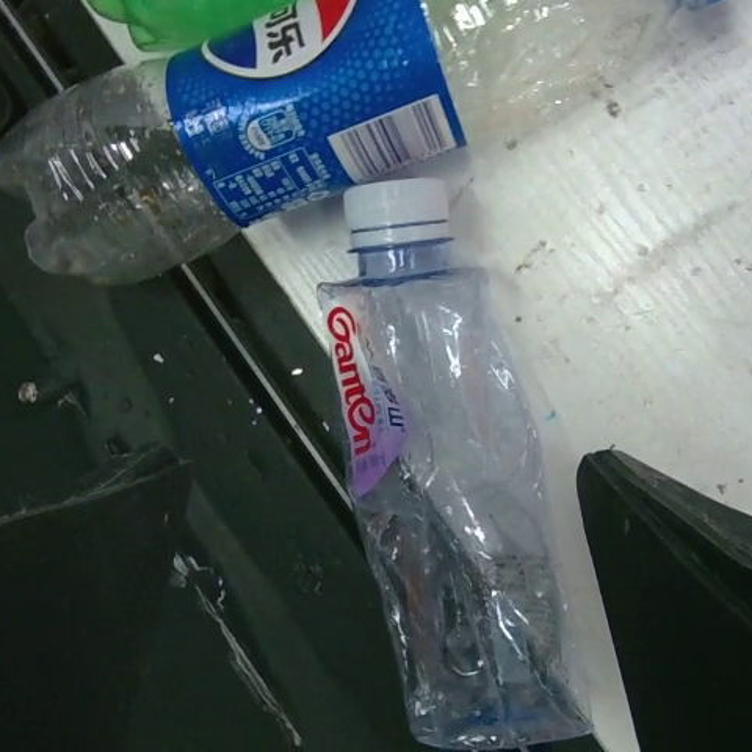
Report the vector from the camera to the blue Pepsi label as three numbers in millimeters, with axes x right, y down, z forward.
(-22, -76, 185)
